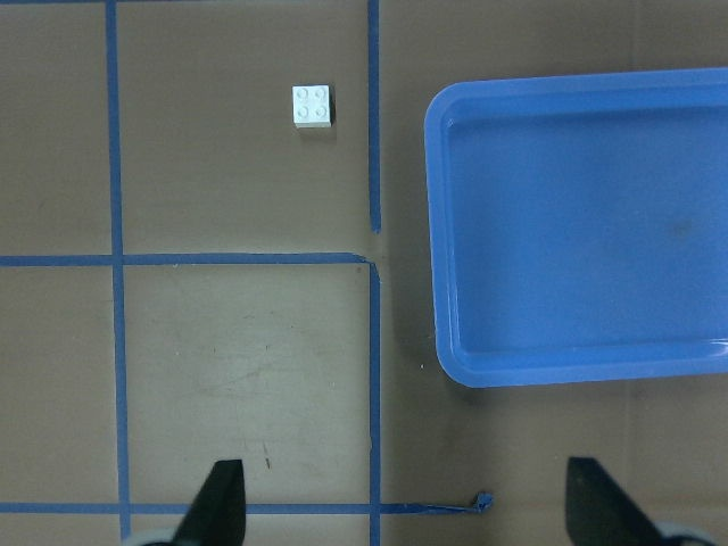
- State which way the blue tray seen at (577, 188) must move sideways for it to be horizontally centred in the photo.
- Left.
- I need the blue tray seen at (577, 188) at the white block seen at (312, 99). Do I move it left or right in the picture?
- Left.
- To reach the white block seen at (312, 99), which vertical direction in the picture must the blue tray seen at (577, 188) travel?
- Up.
